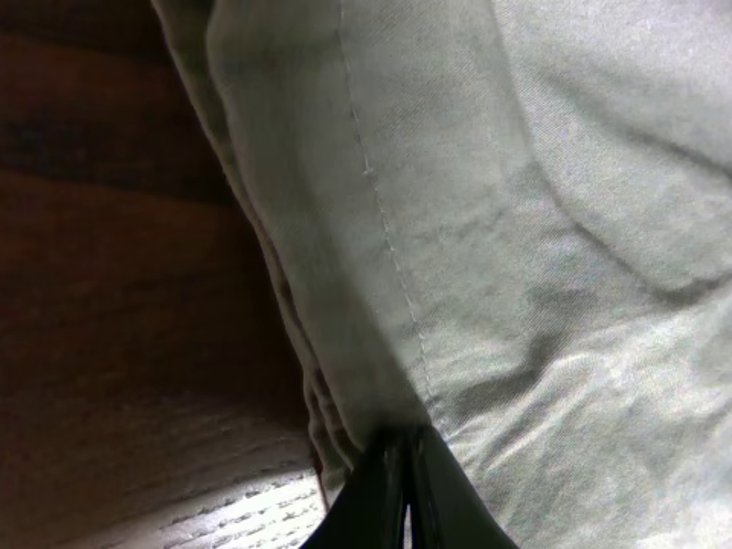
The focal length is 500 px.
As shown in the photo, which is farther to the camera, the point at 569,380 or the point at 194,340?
the point at 569,380

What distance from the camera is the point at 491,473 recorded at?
4.39 inches

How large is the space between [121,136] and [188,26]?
0.016m

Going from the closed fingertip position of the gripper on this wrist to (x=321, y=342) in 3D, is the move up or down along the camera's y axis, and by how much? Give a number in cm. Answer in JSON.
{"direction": "up", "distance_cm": 2.3}

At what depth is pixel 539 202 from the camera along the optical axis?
0.317ft

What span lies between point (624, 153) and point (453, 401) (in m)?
0.066

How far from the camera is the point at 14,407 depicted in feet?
0.224

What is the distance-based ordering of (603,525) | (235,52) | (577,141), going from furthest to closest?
(603,525) → (577,141) → (235,52)

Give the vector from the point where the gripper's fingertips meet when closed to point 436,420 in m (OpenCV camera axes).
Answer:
(0.007, -0.004, 0.005)

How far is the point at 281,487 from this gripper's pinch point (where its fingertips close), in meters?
0.023

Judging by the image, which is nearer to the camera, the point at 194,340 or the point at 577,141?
the point at 194,340

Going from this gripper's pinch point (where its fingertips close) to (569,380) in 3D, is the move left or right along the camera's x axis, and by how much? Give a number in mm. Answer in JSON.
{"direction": "right", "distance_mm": 42}

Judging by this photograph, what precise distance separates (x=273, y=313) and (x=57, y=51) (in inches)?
1.71

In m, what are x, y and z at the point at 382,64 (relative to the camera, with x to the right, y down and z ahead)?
(0.003, -0.032, 0.075)

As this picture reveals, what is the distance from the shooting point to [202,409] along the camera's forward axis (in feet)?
0.263

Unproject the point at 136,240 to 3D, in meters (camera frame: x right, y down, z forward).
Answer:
(-0.030, -0.005, 0.068)

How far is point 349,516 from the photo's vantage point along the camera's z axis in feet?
0.202

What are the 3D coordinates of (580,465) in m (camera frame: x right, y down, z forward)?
(0.057, 0.051, 0.127)

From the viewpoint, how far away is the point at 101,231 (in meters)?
0.066

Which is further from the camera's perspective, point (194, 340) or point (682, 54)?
point (682, 54)

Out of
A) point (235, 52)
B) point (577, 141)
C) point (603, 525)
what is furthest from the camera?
point (603, 525)

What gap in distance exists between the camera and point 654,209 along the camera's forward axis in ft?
0.379

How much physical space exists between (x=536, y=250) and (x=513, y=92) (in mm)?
32

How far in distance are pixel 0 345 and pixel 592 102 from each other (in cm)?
10.5

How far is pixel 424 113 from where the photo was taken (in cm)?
8.1

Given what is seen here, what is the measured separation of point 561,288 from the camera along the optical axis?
4.18 inches

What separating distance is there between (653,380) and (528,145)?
3.36 inches
